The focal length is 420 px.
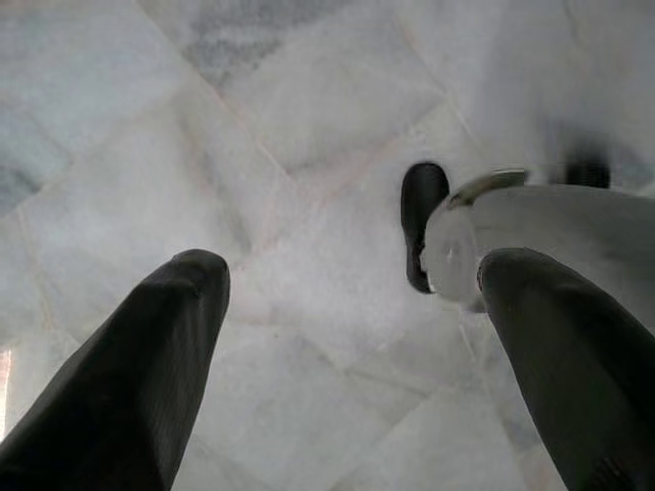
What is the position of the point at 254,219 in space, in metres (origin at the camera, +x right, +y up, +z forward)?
(-0.116, 0.040, 0.629)

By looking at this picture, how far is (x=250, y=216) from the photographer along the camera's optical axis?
0.63m

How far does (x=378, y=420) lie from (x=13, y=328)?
24.78 inches

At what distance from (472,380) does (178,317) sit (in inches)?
27.36

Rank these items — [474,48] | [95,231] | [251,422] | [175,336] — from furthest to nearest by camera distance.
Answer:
[251,422] → [95,231] → [474,48] → [175,336]

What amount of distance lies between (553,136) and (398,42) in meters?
0.26

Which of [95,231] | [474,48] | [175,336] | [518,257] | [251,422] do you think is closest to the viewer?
[175,336]

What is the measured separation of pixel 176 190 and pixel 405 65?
0.38 meters

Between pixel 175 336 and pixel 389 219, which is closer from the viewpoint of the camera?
pixel 175 336

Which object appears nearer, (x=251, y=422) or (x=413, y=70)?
(x=413, y=70)

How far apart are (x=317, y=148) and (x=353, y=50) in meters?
0.14

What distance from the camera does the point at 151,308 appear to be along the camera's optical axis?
69 mm

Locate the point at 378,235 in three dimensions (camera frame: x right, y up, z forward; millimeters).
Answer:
(72, 15, 631)

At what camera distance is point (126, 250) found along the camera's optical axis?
64.6cm

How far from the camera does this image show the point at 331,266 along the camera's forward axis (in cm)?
64.3

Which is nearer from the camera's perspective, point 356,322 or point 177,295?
point 177,295

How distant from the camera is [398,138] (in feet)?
1.97

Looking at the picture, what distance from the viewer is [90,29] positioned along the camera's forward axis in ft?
1.87

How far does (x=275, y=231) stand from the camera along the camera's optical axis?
0.63 metres

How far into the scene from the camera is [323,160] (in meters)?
0.61

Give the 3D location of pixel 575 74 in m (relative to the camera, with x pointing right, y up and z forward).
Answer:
(0.339, 0.238, 0.569)

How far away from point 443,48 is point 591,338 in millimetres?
591

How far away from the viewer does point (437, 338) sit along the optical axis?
664 mm
